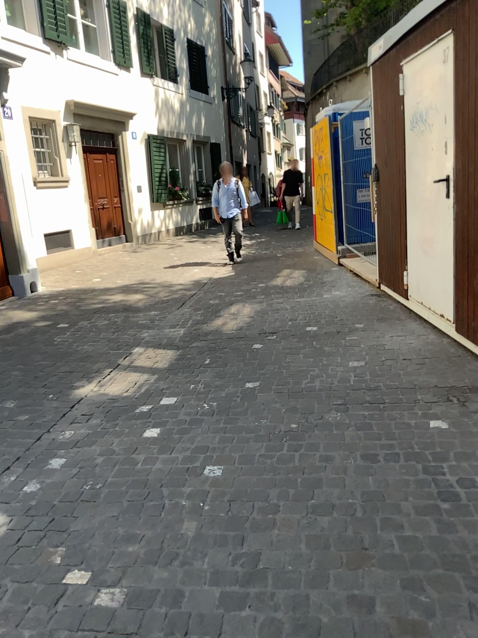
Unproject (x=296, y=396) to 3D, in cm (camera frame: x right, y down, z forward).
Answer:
(36, 50, 334)

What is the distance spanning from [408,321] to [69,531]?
136 inches

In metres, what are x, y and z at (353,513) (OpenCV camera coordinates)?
(0.47, 0.80, 2.15)

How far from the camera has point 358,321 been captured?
4.84m

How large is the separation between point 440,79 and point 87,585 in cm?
373

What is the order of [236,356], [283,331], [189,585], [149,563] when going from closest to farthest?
[189,585]
[149,563]
[236,356]
[283,331]

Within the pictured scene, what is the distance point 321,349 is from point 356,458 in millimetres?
1697

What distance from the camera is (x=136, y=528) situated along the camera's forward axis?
220cm

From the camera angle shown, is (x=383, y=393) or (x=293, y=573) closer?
(x=293, y=573)

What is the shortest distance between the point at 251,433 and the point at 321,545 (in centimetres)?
99

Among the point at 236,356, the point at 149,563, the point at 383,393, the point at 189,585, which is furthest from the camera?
the point at 236,356

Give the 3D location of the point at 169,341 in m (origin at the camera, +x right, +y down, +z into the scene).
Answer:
(-0.65, 0.22, 4.84)

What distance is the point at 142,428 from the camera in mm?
3121

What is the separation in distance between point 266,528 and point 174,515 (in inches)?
16.3

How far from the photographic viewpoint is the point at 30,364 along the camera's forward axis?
4480mm

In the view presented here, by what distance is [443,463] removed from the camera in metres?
2.44

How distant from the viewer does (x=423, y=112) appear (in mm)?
4043

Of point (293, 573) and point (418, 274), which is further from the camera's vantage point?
point (418, 274)

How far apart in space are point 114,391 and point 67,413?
411 mm

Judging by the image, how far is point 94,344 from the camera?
4.95 m

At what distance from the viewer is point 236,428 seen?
299cm

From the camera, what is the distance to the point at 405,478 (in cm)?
236

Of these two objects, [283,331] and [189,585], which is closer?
[189,585]
